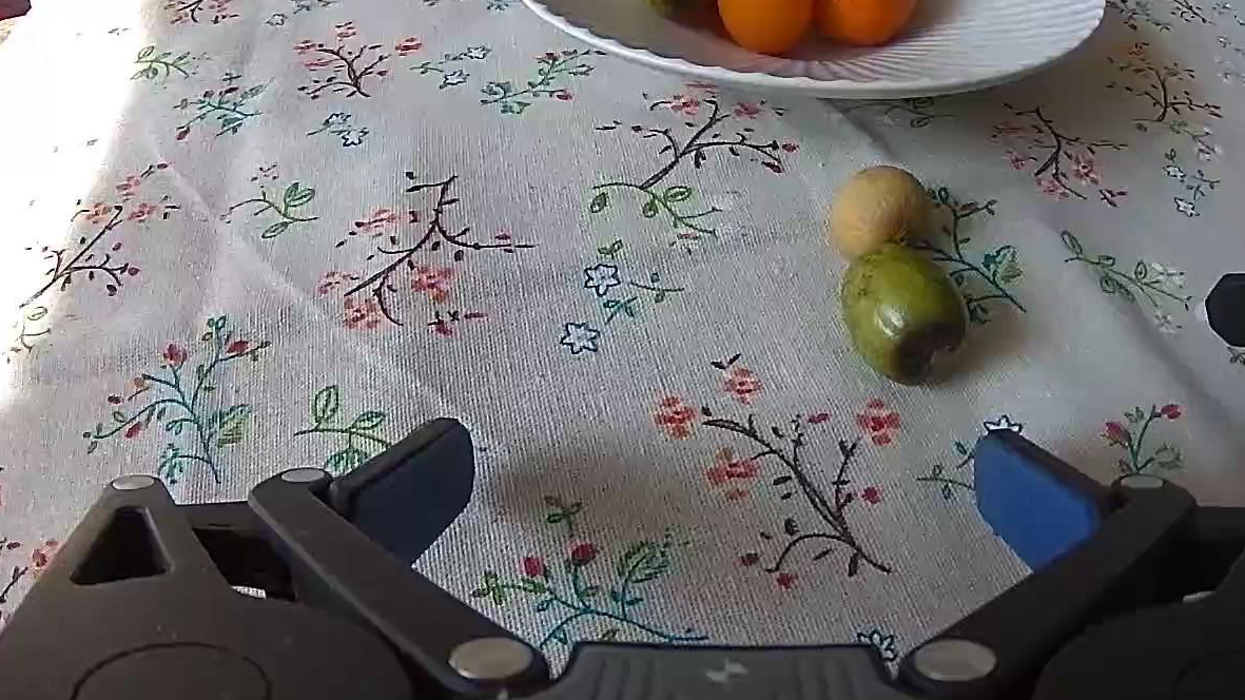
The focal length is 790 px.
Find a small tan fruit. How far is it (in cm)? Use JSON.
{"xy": [878, 210], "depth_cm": 18.8}
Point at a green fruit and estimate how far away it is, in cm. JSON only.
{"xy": [902, 312], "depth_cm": 16.5}
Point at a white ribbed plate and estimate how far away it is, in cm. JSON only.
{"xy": [1013, 25], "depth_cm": 24.2}
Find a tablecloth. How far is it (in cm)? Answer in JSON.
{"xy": [328, 183], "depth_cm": 20.7}
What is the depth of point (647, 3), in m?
0.250
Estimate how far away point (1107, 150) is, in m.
0.244
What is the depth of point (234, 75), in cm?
24.8
